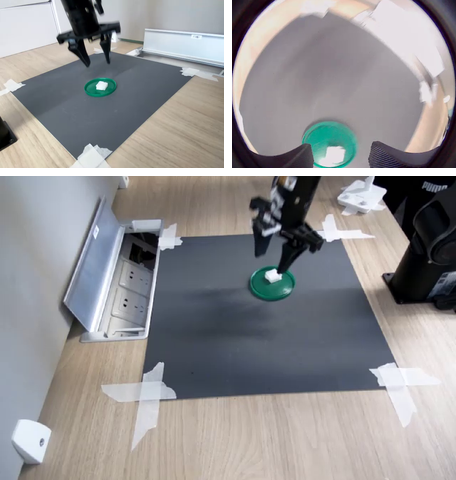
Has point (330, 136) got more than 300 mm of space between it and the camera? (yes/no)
no
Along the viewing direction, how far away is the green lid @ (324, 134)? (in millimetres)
approximately 148 mm
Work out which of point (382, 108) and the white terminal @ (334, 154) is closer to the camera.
the white terminal @ (334, 154)
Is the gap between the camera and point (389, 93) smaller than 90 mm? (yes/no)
no
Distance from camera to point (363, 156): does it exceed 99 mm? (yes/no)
yes
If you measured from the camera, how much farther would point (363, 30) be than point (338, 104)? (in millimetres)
approximately 45 mm
